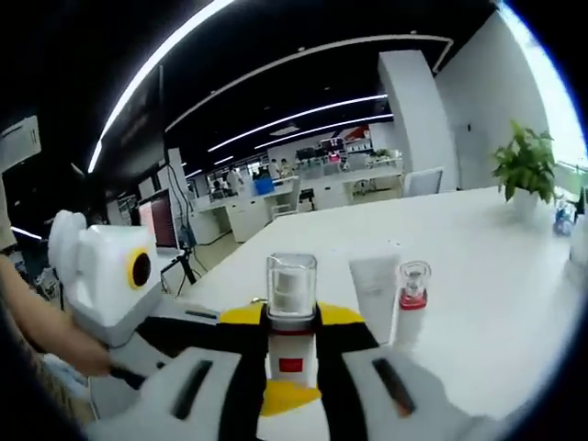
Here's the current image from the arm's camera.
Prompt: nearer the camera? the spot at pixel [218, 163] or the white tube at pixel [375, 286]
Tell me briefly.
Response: That's the white tube at pixel [375, 286].

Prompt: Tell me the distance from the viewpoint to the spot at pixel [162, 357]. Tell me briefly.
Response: Around 3 inches.

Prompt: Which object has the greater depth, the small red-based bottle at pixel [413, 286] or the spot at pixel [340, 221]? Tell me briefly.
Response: That's the spot at pixel [340, 221].

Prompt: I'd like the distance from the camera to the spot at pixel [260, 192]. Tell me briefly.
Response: 124 inches or so.

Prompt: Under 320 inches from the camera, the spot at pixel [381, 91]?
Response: yes

